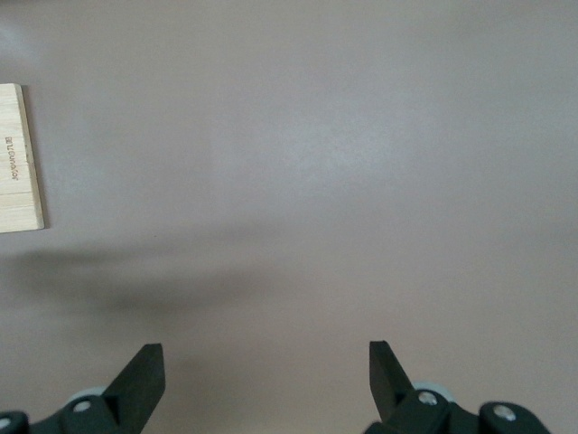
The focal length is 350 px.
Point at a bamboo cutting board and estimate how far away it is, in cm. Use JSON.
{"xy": [21, 212], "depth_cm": 57.1}
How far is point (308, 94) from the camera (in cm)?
58.2
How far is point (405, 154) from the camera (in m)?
0.598
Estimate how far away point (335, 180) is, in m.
0.600
